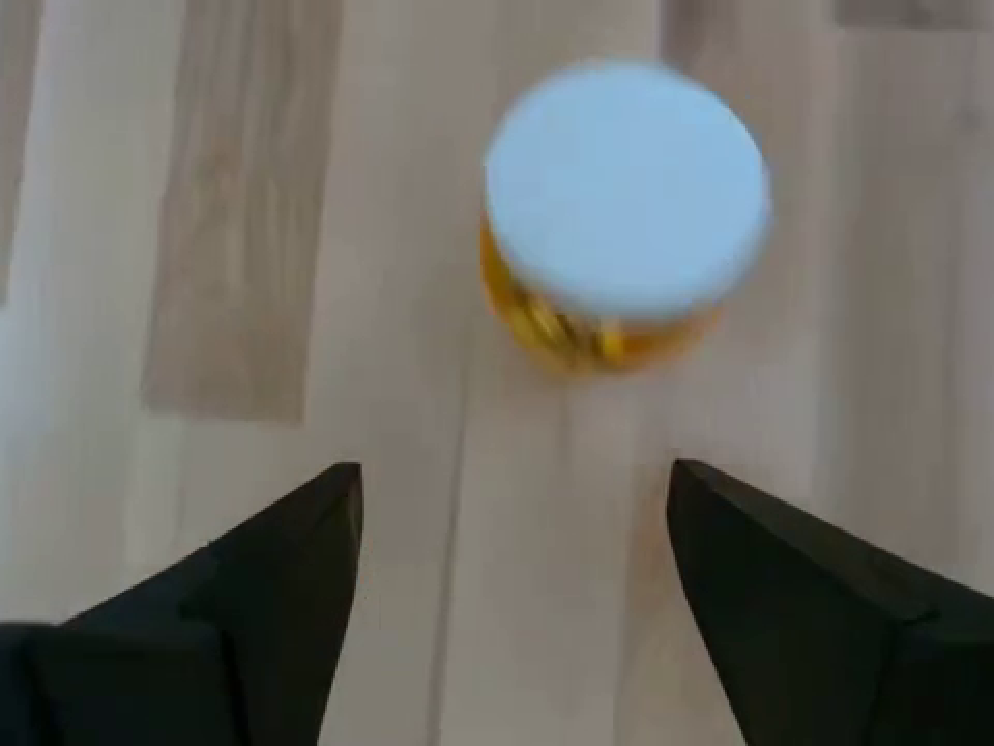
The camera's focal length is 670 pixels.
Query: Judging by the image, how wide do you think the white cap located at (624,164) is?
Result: Something like 4.3 centimetres.
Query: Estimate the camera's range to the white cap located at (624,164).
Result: Around 10.4 centimetres.
